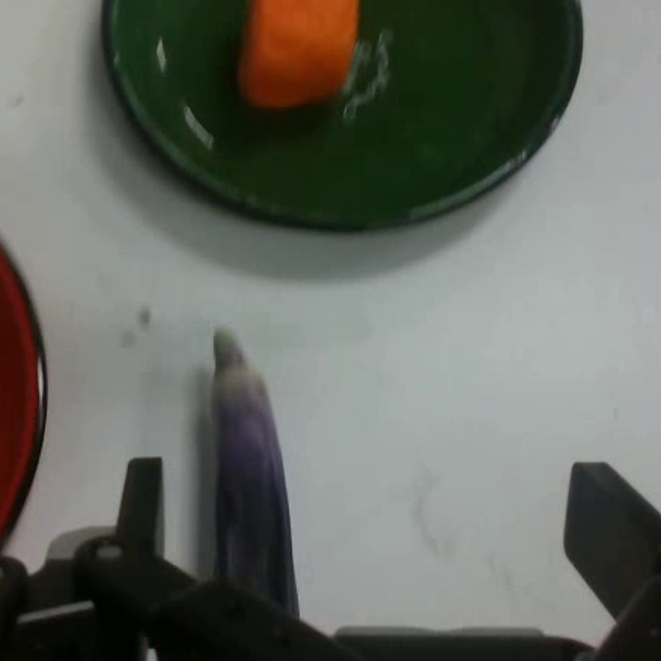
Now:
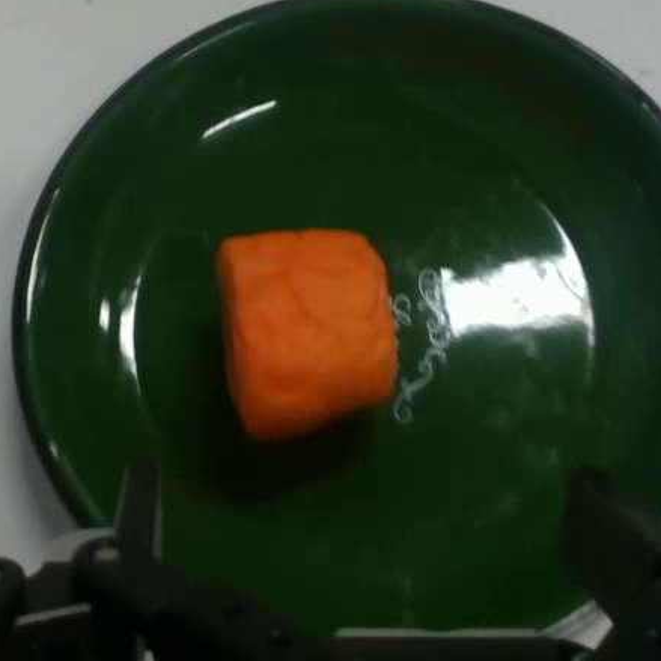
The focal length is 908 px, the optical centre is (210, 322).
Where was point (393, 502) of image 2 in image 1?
[332, 161]
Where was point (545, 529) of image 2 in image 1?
[424, 186]
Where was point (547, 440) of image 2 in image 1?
[439, 142]
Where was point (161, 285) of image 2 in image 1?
[205, 4]
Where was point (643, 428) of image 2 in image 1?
[500, 136]
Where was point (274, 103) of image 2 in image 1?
out of view
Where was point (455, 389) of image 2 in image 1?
[388, 103]
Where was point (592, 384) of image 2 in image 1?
[477, 113]
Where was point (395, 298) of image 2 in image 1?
[362, 43]
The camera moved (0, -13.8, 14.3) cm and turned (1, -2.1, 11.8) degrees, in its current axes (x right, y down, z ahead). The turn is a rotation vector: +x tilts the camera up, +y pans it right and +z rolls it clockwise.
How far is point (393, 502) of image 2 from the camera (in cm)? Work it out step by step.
Match in image 1: (332, 161)
Lens distortion: small
With the camera's turn undone = (332, 161) rotated by (-1, 2.1, -11.8) degrees = (331, 151)
Parallax in y = 151 - 502 = -351 px
Pixels from centre = 151 - 322 = -171 px
Depth = (focal length × move down - pixels from centre × move ahead) / parallax = (908 × (-13.8) - (-171) × 14.3) / (-351) = (-12530.4 - (-2445.3)) / (-351) = -10085.1 / (-351) = 28.7 cm
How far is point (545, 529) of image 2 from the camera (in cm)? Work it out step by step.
Match in image 1: (424, 186)
Lens distortion: small
With the camera's turn undone = (424, 186) rotated by (-1, 2.1, -11.8) degrees = (428, 156)
Parallax in y = 156 - 529 = -373 px
Pixels from centre = 156 - 322 = -166 px
Depth = (focal length × move down - pixels from centre × move ahead) / parallax = (908 × (-13.8) - (-166) × 14.3) / (-373) = (-12530.4 - (-2373.8)) / (-373) = -10156.6 / (-373) = 27.2 cm
